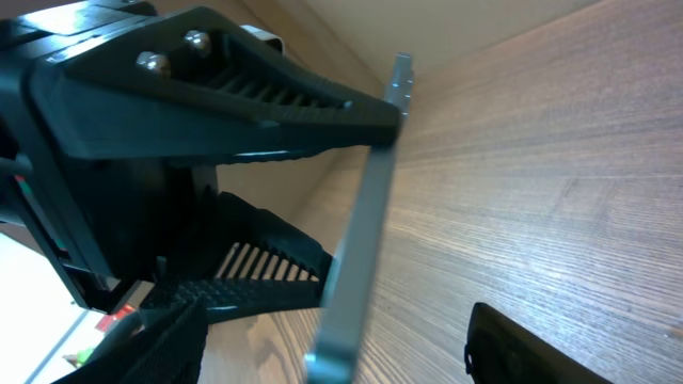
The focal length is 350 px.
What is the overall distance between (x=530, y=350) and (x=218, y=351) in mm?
707

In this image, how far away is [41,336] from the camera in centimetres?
182.1

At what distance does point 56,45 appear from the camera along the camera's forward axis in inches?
2.80

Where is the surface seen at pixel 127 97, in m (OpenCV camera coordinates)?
(-0.043, -0.019, 0.071)

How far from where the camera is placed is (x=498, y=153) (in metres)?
0.40

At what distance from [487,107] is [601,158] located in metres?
0.21

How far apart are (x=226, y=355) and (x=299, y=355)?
24.4cm

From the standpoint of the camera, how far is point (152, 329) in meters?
0.07

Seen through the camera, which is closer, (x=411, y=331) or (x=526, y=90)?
(x=411, y=331)

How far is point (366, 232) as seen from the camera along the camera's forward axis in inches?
3.03

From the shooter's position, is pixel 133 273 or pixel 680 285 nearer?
pixel 133 273

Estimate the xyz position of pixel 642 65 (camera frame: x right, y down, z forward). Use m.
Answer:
(0.284, -0.117, 0.319)

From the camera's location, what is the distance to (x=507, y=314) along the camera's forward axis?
266 mm

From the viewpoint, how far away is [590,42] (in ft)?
1.31

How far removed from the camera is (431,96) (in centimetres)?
66.2

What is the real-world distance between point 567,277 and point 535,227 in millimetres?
57

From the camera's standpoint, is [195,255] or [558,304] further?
[558,304]

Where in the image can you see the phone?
[362,240]
